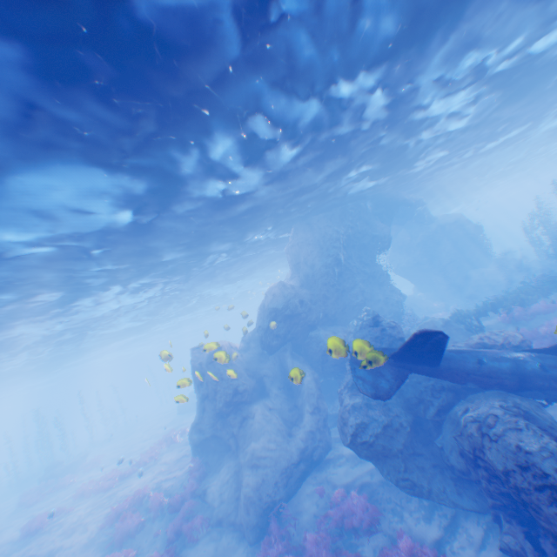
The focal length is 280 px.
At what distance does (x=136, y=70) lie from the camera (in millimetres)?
6406

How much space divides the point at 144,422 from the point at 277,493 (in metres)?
38.0

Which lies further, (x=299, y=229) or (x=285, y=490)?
(x=299, y=229)

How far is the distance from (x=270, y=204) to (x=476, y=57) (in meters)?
10.8

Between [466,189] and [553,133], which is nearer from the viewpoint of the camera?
[553,133]

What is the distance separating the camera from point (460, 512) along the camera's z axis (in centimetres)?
923

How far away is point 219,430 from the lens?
15.6 m

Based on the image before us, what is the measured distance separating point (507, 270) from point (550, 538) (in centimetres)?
3004

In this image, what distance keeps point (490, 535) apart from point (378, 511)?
11.6 ft

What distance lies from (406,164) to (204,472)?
22828mm

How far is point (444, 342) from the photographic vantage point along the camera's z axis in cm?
801

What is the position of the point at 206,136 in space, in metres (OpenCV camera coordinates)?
(-2.37, -4.71, 9.21)

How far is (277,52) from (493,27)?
8340mm

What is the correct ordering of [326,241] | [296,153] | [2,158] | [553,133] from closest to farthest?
[2,158] < [296,153] < [326,241] < [553,133]

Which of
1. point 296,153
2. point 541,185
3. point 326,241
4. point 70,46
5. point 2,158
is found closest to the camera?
point 70,46

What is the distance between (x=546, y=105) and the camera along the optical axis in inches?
746

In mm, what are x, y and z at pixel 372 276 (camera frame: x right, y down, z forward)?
(7708, -178, 22734)

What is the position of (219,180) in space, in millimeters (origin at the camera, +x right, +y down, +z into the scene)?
(-2526, -4211, 11977)

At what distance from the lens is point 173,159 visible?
31.7 ft

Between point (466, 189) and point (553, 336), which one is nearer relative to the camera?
point (553, 336)

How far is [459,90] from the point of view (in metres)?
12.6

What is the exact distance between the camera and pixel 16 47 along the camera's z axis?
5.18 metres

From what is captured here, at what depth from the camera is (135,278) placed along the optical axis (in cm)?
1936
